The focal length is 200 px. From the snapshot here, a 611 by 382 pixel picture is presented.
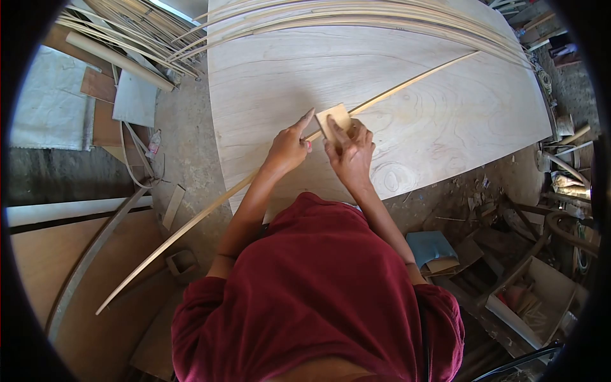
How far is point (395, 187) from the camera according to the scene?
1.808 ft

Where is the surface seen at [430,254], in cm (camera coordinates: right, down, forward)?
(73.0, 41.1, 95.5)

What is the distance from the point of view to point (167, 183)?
1.23 metres

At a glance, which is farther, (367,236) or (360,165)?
(360,165)

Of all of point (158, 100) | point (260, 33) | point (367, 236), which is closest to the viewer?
point (367, 236)

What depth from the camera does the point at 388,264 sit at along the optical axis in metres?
0.22

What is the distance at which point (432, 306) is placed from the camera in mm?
176

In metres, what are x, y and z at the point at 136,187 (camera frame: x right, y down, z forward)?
(-1.329, 0.013, 1.077)

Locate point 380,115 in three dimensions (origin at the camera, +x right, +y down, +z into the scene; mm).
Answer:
(223, -216, 548)

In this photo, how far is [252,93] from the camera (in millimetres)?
517

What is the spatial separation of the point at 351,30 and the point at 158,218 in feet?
5.72

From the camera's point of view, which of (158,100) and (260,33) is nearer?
(260,33)

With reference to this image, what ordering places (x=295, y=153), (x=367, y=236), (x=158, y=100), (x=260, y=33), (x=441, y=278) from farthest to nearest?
(x=158, y=100) → (x=441, y=278) → (x=260, y=33) → (x=295, y=153) → (x=367, y=236)

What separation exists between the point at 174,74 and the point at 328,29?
4.783 feet

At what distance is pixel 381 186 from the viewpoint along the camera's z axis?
54.9 centimetres

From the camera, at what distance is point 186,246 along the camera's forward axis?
1.24m

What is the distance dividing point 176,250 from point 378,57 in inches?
66.27

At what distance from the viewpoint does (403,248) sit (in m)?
0.35

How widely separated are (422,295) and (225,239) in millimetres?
327

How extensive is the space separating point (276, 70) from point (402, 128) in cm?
43.2

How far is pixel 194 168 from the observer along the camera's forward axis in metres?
1.26

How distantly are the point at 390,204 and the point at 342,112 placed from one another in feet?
3.64

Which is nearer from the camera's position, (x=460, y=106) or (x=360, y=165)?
(x=360, y=165)
